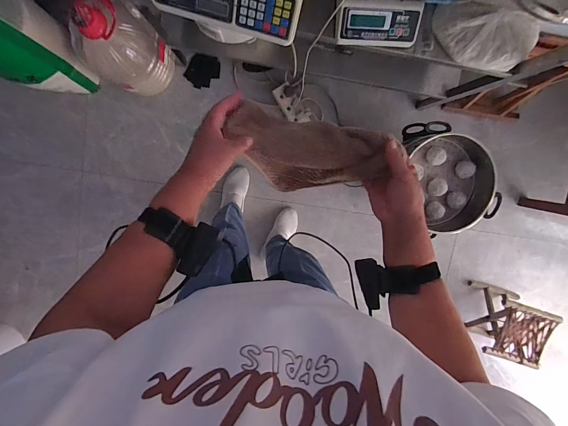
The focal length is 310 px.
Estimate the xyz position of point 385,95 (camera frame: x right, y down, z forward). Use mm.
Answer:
(420, -489, 1276)

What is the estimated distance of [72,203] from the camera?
131.9cm

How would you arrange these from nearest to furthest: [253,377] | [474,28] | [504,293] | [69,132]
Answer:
[253,377] → [474,28] → [69,132] → [504,293]

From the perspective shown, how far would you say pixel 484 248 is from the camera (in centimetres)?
148.2

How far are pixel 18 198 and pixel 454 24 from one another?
1.71m

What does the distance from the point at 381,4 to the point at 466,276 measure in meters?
1.31

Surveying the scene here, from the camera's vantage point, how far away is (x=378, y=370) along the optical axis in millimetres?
243

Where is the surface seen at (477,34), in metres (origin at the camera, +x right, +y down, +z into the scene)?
(0.455, -0.420, 0.719)

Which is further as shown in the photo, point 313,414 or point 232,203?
point 232,203

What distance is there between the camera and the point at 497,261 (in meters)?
1.50

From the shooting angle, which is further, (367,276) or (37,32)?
(37,32)

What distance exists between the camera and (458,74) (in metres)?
1.06

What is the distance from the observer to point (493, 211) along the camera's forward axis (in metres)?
1.05

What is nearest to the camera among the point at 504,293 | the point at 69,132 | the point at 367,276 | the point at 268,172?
the point at 367,276

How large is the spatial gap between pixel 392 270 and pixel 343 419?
26.5cm

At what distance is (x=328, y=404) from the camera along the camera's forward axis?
0.22 meters

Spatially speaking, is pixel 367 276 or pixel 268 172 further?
pixel 268 172

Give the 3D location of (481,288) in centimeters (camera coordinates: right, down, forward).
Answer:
(93.6, 35.7, 145.9)

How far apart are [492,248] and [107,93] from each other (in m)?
1.83

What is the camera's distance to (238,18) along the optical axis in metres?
0.69

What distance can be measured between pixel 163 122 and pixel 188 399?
1.26 m

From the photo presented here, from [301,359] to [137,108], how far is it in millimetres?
1275

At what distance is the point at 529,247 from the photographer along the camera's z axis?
152.2 cm
